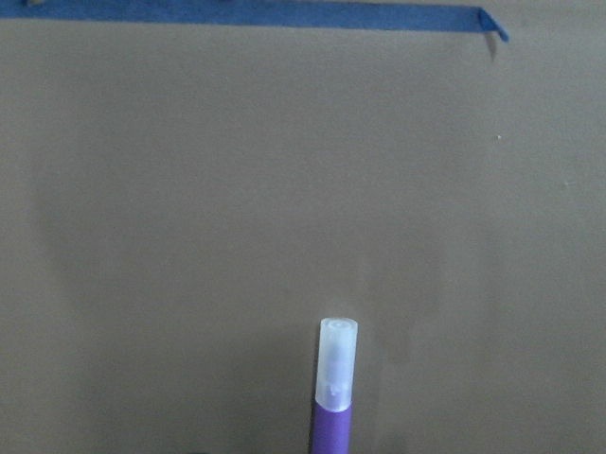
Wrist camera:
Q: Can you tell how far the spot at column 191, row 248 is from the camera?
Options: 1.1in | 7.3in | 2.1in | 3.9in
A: 7.3in
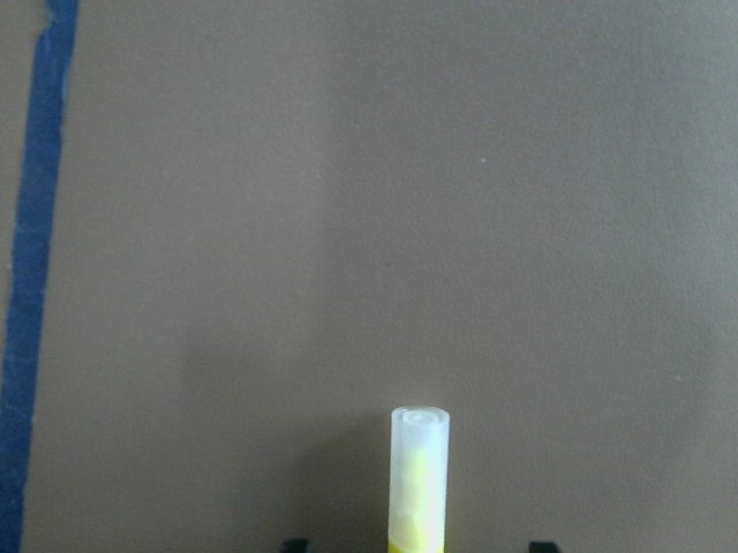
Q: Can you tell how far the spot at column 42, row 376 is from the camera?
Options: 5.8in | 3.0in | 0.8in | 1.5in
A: 5.8in
